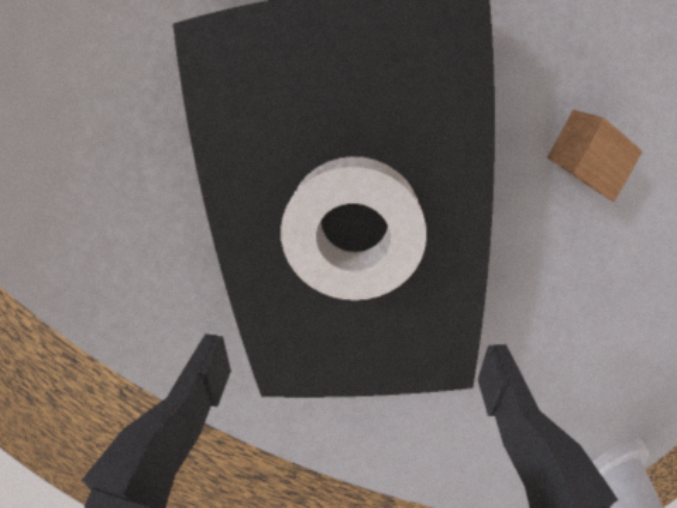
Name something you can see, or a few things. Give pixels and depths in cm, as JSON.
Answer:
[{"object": "box", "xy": [315, 112], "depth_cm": 15.6}, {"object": "cube", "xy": [595, 153], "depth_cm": 16.3}]

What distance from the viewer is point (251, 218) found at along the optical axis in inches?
7.13

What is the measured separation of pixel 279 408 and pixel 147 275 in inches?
6.27

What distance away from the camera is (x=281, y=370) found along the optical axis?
22.6 cm

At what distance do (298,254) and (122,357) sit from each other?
0.817ft

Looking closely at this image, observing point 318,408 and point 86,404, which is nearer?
point 318,408

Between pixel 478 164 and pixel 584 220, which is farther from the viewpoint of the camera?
pixel 584 220

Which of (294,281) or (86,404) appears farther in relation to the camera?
(86,404)

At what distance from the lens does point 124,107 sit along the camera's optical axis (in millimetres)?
205

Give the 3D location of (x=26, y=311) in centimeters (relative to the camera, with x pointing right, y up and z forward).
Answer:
(-158.3, -28.6, 145.9)

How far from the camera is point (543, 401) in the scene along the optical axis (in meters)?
0.29

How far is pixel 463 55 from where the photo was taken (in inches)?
5.50

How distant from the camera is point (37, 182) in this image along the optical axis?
23.1cm

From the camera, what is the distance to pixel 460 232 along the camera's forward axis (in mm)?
177

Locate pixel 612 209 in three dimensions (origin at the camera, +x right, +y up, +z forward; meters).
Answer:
(0.186, 0.030, 0.211)

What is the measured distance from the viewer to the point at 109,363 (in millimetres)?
312

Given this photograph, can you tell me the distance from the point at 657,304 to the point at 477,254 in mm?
214

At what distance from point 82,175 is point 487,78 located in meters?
0.26
